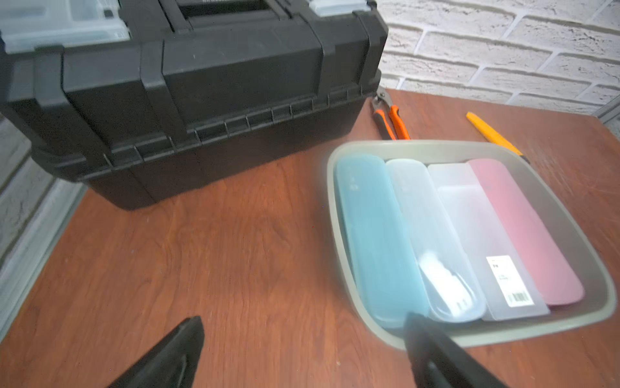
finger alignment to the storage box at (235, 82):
7.3 cm to the left, 8.7 cm up
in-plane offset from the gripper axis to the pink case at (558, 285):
34.3 cm to the right, 14.0 cm down
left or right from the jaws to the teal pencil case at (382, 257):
Right
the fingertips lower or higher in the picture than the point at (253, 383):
Higher
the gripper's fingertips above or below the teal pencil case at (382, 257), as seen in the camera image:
Below
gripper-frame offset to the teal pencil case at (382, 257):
9.6 cm to the right, 9.5 cm down, 14.8 cm forward
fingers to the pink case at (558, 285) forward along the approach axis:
14.9 cm
